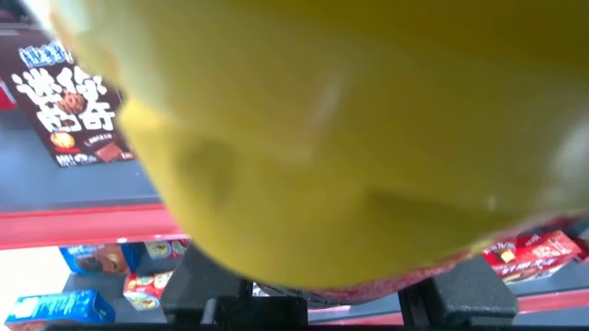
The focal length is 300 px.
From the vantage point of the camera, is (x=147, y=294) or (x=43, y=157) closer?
(x=43, y=157)

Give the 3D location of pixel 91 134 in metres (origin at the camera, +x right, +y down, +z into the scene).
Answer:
(-0.216, -0.036, 0.319)

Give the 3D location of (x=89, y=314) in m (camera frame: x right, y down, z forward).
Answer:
(-0.340, 0.245, 0.496)

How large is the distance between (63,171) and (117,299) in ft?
1.196

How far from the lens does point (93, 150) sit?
1.084ft

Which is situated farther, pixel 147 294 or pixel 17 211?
pixel 147 294

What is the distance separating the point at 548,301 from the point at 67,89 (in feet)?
3.277

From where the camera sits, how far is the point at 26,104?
0.284m

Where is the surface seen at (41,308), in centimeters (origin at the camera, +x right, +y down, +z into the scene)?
(-42.6, 23.8, 50.4)

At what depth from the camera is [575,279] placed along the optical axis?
2.393ft

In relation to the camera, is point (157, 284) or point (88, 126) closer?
point (88, 126)

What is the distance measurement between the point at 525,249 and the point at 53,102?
859 mm

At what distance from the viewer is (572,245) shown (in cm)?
67.4

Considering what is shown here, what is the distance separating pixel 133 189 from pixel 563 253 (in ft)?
2.806

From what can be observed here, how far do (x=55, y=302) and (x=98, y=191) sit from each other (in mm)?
345

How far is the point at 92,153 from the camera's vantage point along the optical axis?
0.332 metres

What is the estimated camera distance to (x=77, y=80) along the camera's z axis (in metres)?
0.280

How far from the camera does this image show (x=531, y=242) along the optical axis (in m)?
0.668

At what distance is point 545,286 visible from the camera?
2.308 ft

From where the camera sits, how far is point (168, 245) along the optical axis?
0.626 metres
